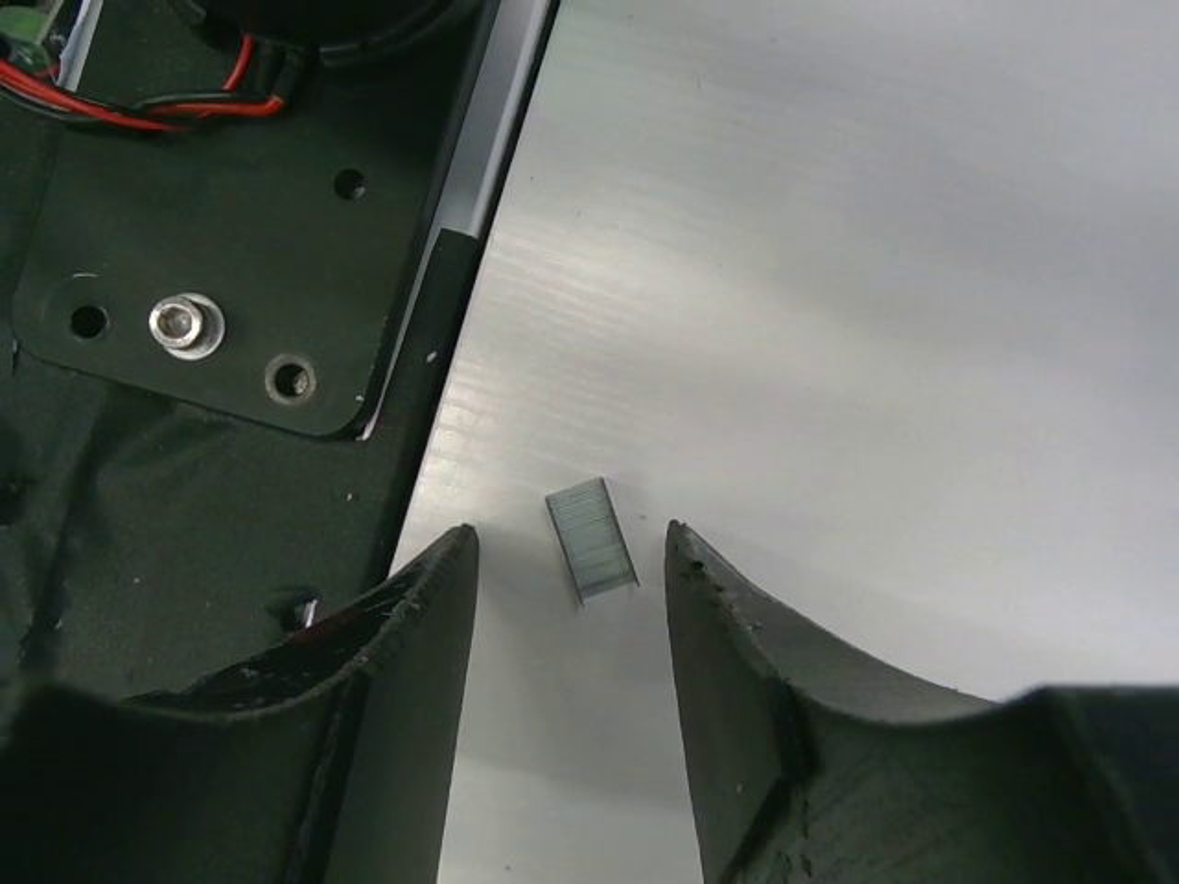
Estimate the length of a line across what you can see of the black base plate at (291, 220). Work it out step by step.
Actual size ≈ 6.0 cm
Edge pixels: (129, 138), (425, 227)
Apparent size = √((425 − 129)² + (227 − 138)²) = 309 px
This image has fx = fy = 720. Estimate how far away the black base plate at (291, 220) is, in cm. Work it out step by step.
Distance from the camera = focal length × actual size / apparent size = 720 × 6.0 / 309 = 14.0 cm
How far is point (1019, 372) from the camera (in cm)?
15.9
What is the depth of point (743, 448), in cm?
15.6
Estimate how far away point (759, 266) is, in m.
0.157
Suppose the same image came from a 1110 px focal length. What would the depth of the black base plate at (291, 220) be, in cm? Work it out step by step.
Distance from the camera = focal length × actual size / apparent size = 1110 × 6.0 / 309 = 21.6 cm
